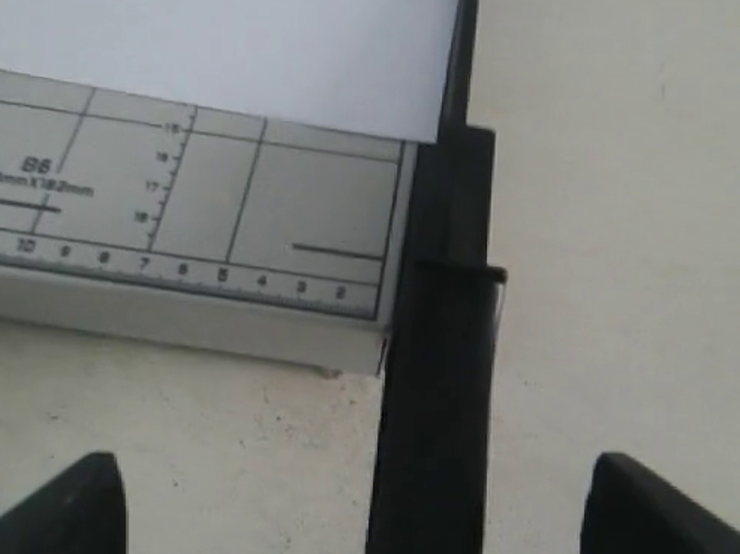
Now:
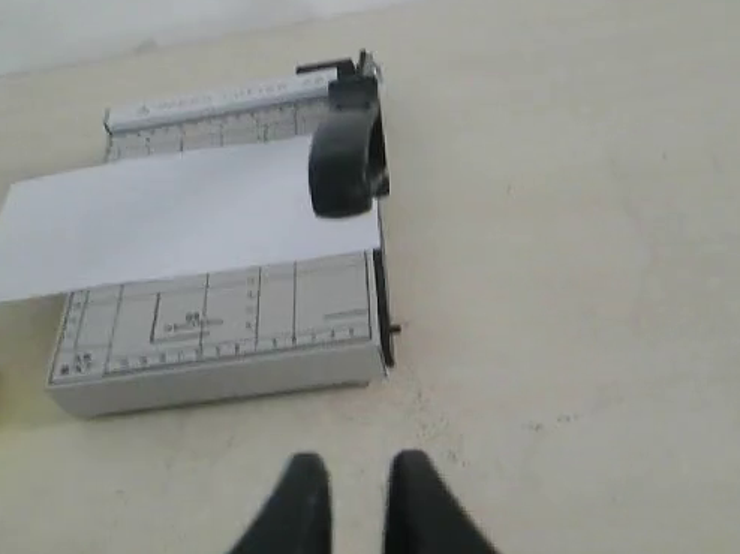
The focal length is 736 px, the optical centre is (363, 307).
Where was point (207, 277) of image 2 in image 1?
[90, 96]
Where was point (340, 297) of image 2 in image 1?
[336, 216]
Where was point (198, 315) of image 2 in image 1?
[48, 166]
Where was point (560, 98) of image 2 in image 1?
out of view
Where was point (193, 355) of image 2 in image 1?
[14, 247]
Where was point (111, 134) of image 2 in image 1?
out of view
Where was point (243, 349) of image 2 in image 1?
[116, 266]
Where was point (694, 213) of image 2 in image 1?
out of view
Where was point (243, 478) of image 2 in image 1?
hidden
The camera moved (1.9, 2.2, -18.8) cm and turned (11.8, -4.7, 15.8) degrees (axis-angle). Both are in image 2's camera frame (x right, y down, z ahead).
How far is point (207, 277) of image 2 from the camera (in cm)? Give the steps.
In image 1: (90, 96)
Lens distortion: small
Corrected for the turn = (90, 96) rotated by (-11.8, 4.7, -15.8) degrees = (138, 324)
Shift in x = 138 - 207 = -69 px
Pixels from centre = 138 - 363 = -225 px
Depth = (focal length * move right - pixels from centre * move ahead) / shift = (736 * 1.9 - (-225) * (-18.8)) / (-69) = (1398.4 - 4230) / (-69) = -2831.6 / (-69) = 41.0 cm
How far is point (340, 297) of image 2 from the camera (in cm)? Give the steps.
In image 1: (336, 216)
Lens distortion: small
Corrected for the turn = (336, 216) rotated by (-11.8, 4.7, -15.8) degrees = (393, 369)
Shift in y = 369 - 297 = 72 px
Pixels from centre = 369 - 307 = 62 px
Depth = (focal length * move down - pixels from centre * move ahead) / shift = (736 * 2.2 - 62 * (-18.8)) / 72 = (1619.2 - (-1165.6)) / 72 = 2784.8 / 72 = 38.7 cm
